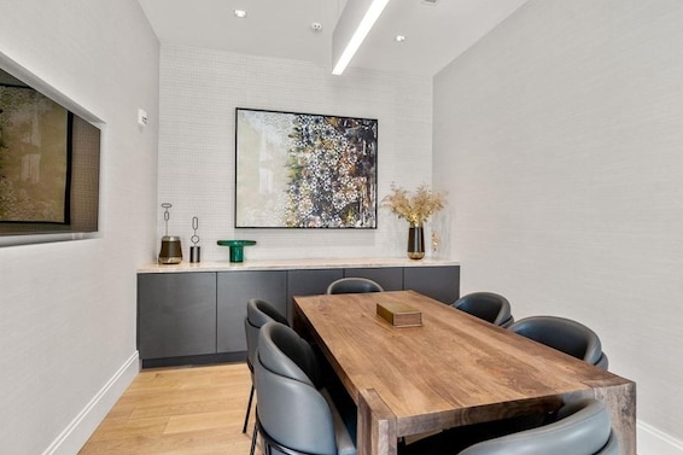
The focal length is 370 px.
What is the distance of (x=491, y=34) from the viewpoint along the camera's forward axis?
3.32m

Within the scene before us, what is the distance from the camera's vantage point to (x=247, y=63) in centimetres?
380

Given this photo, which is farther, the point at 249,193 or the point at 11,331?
the point at 249,193

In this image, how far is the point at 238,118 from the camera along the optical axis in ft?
12.3

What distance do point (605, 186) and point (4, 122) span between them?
9.93 feet

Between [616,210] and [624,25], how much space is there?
3.61ft

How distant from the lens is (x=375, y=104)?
420 centimetres

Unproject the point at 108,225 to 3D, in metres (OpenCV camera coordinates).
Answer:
(-1.50, -0.02, 2.35)

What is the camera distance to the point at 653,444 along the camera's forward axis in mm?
2022

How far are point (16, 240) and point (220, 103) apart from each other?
2.65 m

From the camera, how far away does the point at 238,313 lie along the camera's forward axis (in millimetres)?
3269

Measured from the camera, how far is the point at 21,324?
4.85ft

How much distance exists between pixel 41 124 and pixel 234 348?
229 centimetres

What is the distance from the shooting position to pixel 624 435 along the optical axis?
3.72 feet

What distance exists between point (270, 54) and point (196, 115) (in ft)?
3.29

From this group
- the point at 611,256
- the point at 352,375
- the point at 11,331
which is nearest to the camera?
the point at 352,375

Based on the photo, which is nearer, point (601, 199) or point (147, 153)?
point (601, 199)

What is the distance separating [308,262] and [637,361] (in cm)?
256

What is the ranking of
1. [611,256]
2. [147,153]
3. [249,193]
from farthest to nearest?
[249,193]
[147,153]
[611,256]

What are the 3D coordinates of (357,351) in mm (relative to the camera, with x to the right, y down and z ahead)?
(63, 479, 1426)

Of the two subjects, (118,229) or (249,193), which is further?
(249,193)

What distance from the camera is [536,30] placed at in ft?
9.20

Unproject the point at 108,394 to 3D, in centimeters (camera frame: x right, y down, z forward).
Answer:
(-152, 109, 242)
